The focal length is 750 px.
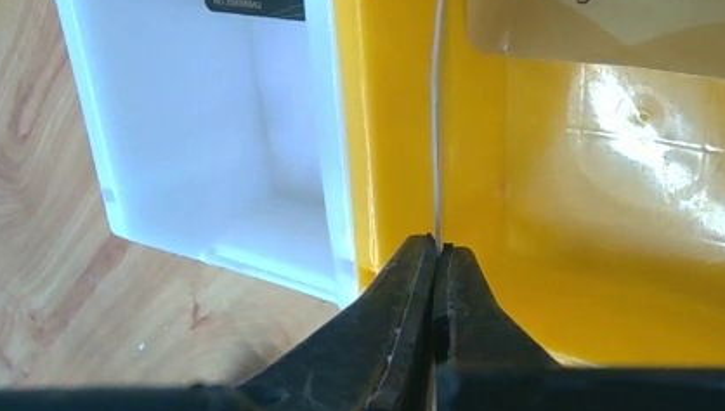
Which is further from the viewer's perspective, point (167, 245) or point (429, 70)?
point (167, 245)

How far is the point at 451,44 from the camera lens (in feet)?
0.729

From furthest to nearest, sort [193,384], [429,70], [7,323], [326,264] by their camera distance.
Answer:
1. [7,323]
2. [193,384]
3. [326,264]
4. [429,70]

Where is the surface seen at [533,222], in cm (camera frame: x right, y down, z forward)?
(6.4, 0.6, 27.2)

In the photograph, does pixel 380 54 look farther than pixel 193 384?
No

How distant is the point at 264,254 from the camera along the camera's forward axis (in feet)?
1.021

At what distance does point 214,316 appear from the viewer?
43.4 cm

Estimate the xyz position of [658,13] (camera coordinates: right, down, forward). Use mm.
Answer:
(77, -50, 183)

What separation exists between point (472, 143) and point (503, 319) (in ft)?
0.512

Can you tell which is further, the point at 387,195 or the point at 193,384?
the point at 193,384

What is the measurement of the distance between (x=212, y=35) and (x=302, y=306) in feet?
0.470

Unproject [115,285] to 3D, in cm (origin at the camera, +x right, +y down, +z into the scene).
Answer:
(-14.9, 4.8, 48.5)

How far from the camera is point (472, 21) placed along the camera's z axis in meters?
0.218

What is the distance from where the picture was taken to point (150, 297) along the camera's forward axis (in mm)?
467

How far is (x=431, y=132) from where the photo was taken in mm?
226

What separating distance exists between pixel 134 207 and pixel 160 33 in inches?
2.58

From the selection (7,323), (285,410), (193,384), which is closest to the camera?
(285,410)

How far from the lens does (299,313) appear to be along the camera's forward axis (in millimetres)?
385

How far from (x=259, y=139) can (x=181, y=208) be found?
49 mm

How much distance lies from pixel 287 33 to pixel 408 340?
23.7 centimetres

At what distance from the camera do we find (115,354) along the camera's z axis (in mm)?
523

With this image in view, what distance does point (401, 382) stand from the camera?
0.082 metres

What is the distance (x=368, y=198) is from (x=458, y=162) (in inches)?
1.86
